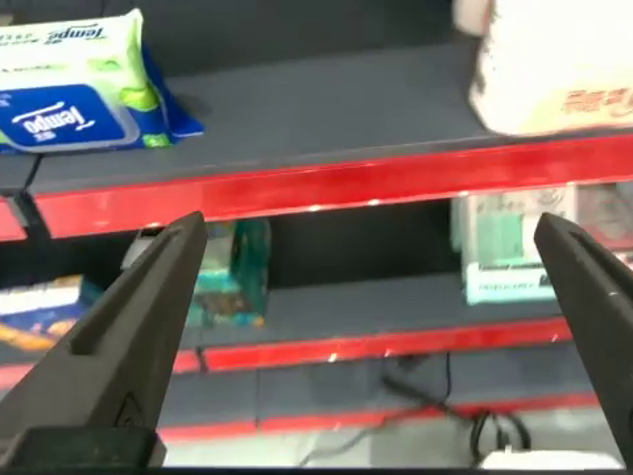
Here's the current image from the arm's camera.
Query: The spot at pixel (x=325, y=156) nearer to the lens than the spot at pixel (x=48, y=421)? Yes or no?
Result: no
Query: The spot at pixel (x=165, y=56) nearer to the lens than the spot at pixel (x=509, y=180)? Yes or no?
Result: no
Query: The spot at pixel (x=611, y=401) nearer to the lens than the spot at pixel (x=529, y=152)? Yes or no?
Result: yes
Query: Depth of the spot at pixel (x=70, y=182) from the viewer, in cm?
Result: 35.6cm
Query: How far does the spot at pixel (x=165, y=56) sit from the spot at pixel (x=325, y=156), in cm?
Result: 22.1cm
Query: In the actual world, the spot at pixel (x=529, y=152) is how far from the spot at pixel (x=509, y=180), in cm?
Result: 2.6cm
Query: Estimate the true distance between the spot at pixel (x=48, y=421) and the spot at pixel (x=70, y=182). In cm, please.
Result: 33.8cm
